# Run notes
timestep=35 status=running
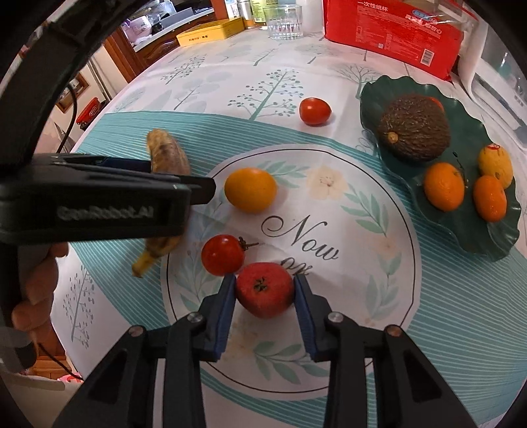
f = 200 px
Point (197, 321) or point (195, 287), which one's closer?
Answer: Point (197, 321)
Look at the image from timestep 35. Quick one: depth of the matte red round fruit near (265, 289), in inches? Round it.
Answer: Approx. 4 in
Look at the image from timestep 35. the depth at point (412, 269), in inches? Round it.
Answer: Approx. 5 in
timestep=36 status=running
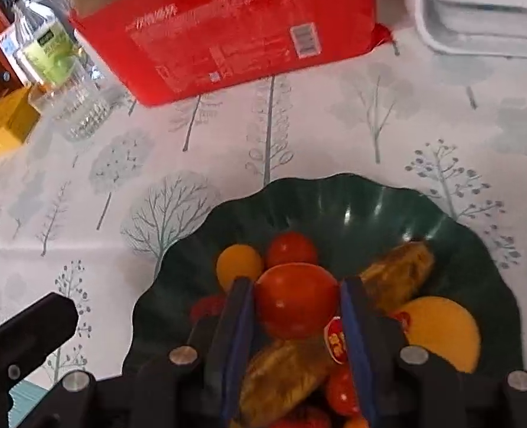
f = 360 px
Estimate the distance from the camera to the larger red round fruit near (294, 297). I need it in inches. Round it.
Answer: Approx. 5 in
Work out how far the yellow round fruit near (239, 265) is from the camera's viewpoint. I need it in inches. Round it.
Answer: Approx. 9 in
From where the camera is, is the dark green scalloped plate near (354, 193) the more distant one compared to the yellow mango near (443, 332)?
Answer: Yes
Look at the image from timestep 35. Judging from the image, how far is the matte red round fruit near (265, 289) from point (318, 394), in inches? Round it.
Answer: Approx. 4 in
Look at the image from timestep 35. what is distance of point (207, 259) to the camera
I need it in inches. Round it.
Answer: Approx. 5 in
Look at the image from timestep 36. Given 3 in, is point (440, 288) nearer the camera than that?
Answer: No
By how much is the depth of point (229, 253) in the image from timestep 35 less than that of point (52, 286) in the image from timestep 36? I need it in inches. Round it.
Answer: 7 in
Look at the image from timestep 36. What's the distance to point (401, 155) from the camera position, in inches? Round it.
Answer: Approx. 10 in
